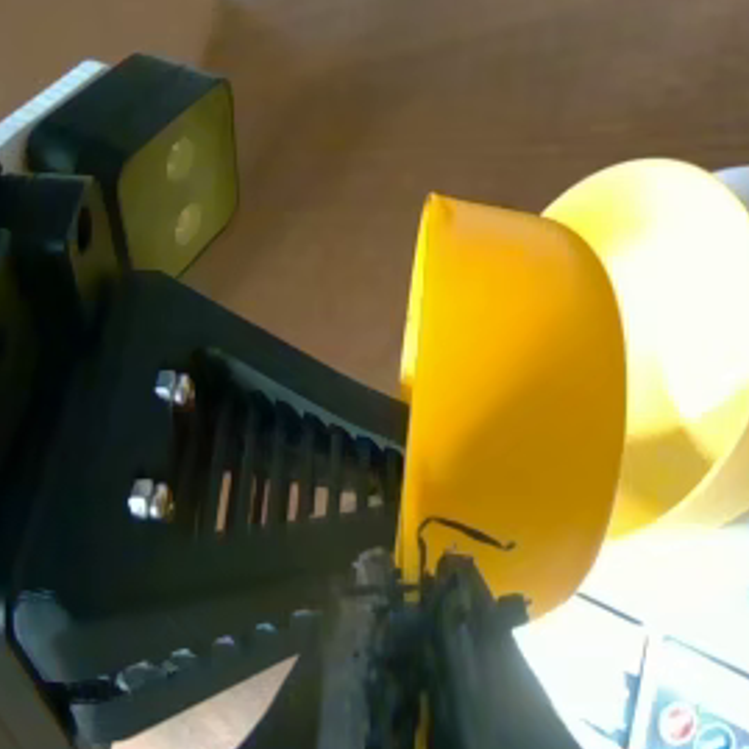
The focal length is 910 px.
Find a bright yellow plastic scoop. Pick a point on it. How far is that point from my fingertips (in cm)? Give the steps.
Where the fingertips would meet: at (424, 598), depth ≈ 9.5 cm
Bright yellow plastic scoop: at (510, 335), depth ≈ 11.3 cm
Forward = object depth − fingertip depth = 11.3 − 9.5 = 1.8 cm
Right of the fingertips ≈ 1.1 cm
Down from the fingertips ≈ -2.6 cm
Straight-line distance = √(forward² + right² + down²) = √(1.8² + 1.1² + (-2.6)²) = 3.3 cm
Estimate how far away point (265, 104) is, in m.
0.796
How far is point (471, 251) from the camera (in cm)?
11.8
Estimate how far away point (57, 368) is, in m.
0.141
